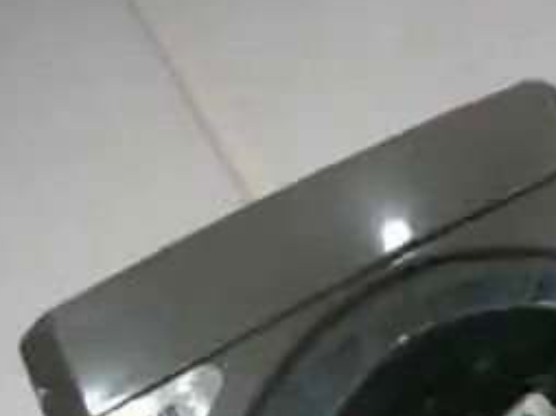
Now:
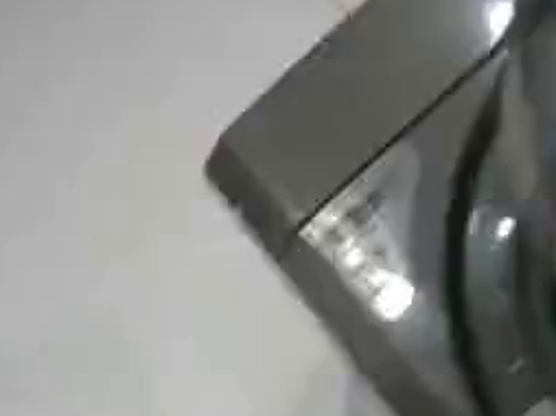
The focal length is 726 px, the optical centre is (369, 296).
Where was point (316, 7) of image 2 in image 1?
[222, 192]
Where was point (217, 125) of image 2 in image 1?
[97, 278]
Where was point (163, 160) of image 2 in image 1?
[31, 299]
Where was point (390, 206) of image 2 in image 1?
out of view
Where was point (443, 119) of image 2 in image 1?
[257, 349]
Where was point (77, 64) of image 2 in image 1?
out of view
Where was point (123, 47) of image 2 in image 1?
[28, 182]
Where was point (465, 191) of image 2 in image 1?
out of view
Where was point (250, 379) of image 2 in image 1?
out of view
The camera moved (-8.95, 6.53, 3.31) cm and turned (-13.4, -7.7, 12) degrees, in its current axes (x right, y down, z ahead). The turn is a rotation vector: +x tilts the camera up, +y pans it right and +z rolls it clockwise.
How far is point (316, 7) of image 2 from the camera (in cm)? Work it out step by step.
Match in image 1: (222, 192)
Lens distortion: small
With the camera's turn undone = (222, 192) rotated by (13.4, 7.7, -12) degrees = (278, 39)
Shift in x = 278 − 316 = -38 px
Pixels from centre = 278 − 369 = -91 px
Depth = (focal length × move right − pixels from centre × move ahead) ÷ shift = (726 × (-8.95) − (-91) × 3.31) ÷ (-38) = (-6497.7 − (-301.21)) ÷ (-38) = -6196.49 ÷ (-38) = 163.1 cm
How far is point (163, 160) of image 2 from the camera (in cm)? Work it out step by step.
Match in image 1: (31, 299)
Lens distortion: small
With the camera's turn undone = (31, 299) rotated by (13.4, 7.7, -12) degrees = (129, 190)
Shift in x = 129 − 163 = -34 px
Pixels from centre = 129 − 369 = -240 px
Depth = (focal length × move right − pixels from centre × move ahead) ÷ shift = (726 × (-8.95) − (-240) × 3.31) ÷ (-34) = (-6497.7 − (-794.4)) ÷ (-34) = -5703.3 ÷ (-34) = 167.7 cm
